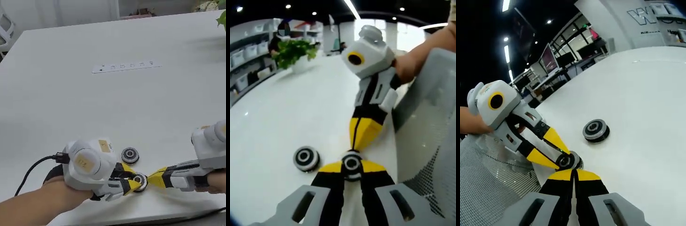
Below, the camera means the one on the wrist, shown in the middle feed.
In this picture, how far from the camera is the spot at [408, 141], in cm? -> approximately 16.8 cm
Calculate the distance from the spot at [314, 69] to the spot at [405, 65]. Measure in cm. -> approximately 67.7 cm
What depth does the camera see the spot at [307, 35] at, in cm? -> approximately 261.6 cm
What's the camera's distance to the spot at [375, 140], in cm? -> approximately 16.8 cm
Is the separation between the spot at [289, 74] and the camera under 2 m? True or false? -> true
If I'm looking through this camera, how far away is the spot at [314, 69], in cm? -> approximately 68.8 cm
